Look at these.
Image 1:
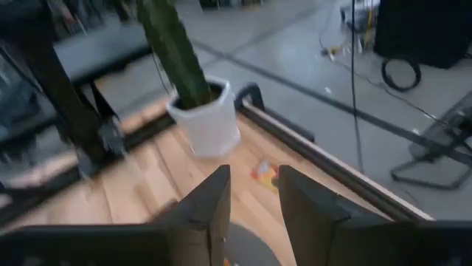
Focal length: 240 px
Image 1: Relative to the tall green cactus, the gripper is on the right.
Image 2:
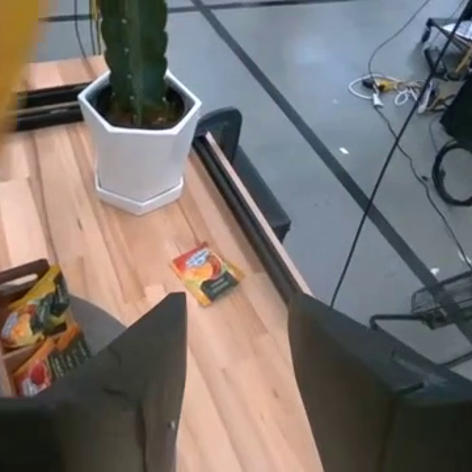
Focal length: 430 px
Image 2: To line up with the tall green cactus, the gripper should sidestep left.
